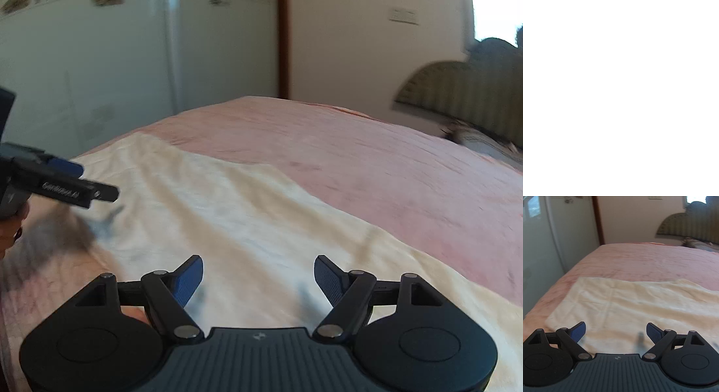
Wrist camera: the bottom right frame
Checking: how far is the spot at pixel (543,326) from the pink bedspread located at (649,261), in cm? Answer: Around 43 centimetres
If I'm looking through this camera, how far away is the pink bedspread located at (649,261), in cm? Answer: Around 45 centimetres
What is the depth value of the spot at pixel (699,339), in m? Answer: Around 0.07 metres
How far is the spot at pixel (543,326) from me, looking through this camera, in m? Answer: Around 0.21 metres
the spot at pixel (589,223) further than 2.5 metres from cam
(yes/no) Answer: No
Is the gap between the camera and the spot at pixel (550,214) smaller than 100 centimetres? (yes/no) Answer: Yes
